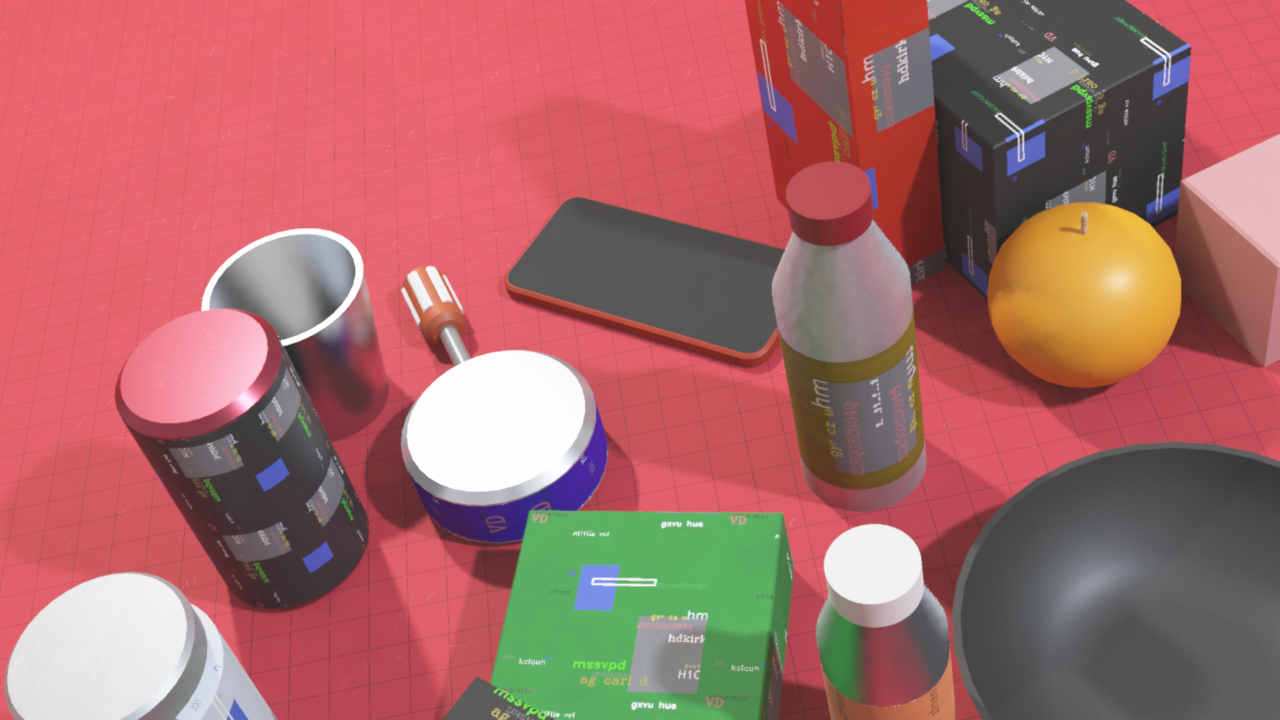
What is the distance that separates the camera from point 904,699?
54.4 centimetres

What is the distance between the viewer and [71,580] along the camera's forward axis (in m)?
0.743

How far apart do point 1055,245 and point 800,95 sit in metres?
0.131

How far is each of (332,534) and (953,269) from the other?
0.303 m

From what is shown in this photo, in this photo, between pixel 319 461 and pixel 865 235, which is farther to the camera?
pixel 319 461

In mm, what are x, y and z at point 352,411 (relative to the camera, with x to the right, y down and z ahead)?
(-129, 23, 759)

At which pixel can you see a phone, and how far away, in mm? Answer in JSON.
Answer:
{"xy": [653, 279], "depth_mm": 792}

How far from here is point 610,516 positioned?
0.664 metres

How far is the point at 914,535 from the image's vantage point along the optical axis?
679mm

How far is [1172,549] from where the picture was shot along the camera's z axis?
25.19 inches

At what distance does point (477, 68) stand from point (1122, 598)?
0.480 m

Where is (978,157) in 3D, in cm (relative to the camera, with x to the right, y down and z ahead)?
(13.9, -8.3, 69.5)

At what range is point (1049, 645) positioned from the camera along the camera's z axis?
626 mm

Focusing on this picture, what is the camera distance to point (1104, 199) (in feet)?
2.414

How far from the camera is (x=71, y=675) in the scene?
0.534 m

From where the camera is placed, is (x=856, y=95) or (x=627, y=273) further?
(x=627, y=273)

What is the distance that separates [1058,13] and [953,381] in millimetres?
165

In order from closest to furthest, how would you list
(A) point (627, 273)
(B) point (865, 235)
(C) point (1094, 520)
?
1. (B) point (865, 235)
2. (C) point (1094, 520)
3. (A) point (627, 273)
